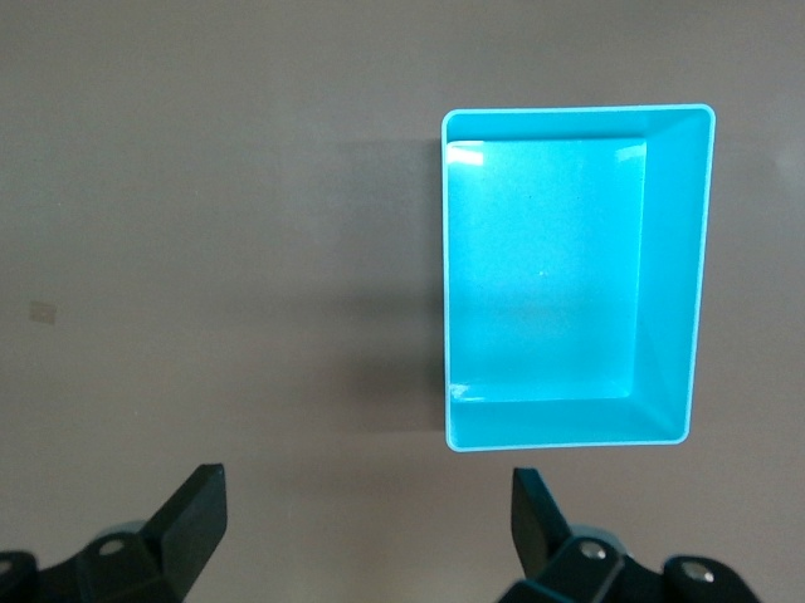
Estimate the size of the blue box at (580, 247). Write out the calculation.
Physical size ≈ 31.6 cm
Opposite edges: (578, 109), (583, 445)
Size in pixels = √((583 - 578)² + (445 - 109)²) = 336 px
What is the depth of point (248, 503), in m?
0.591
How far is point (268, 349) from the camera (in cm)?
55.9
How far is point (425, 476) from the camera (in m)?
0.586
